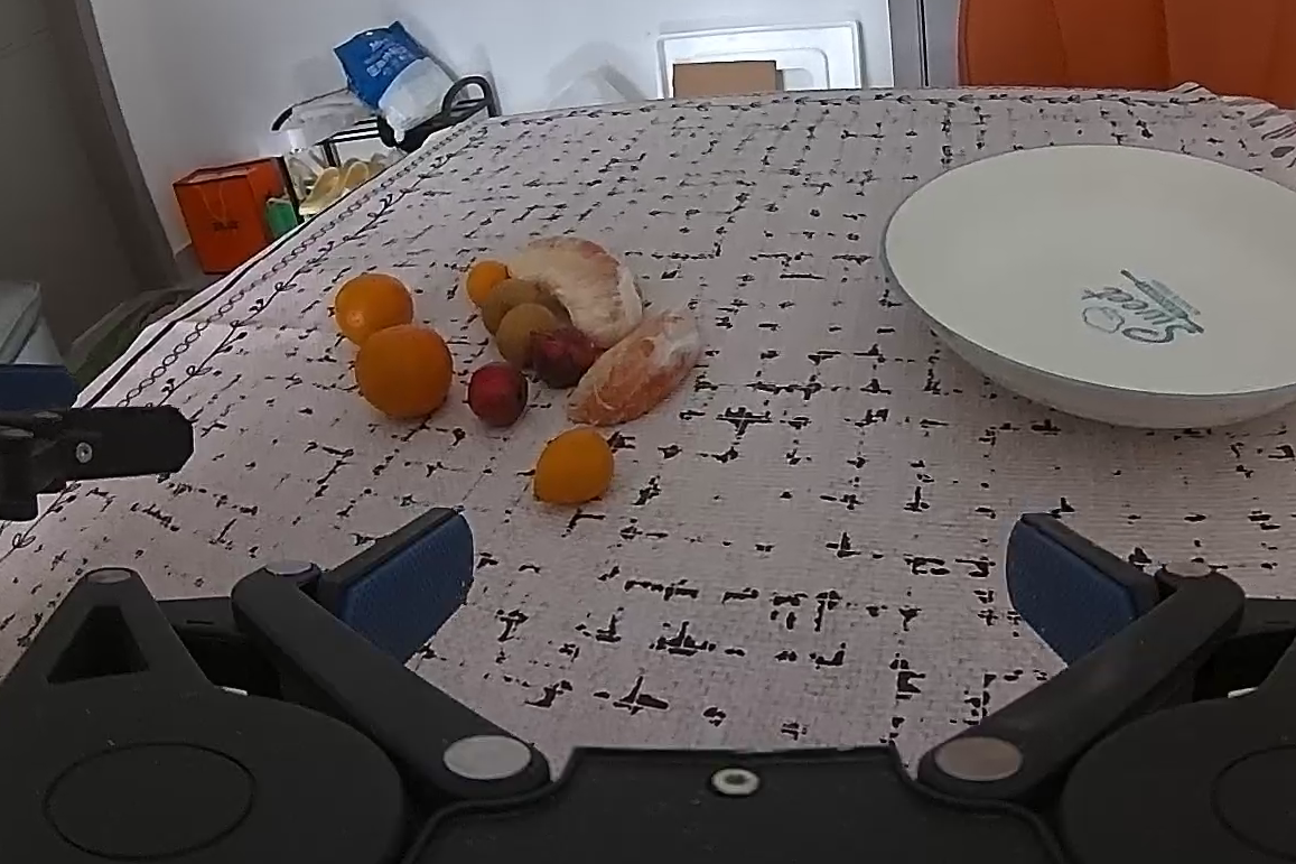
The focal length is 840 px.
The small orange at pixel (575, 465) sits 10.4 in from the camera.
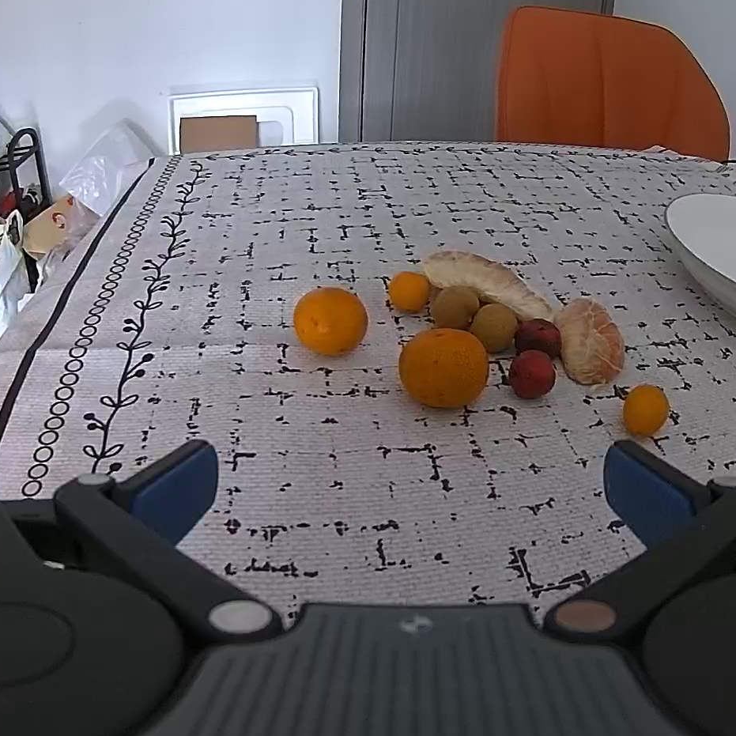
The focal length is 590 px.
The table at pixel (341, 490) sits 9.3 in from the camera.
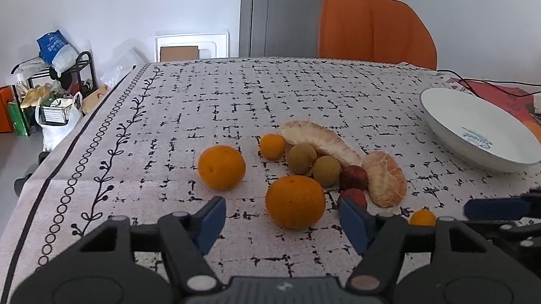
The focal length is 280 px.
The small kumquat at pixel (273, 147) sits 10.2 in from the camera.
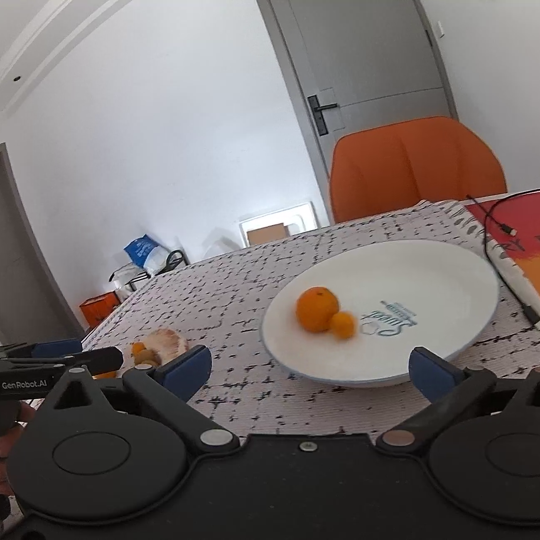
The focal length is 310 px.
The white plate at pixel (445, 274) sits 10.9 in from the camera.
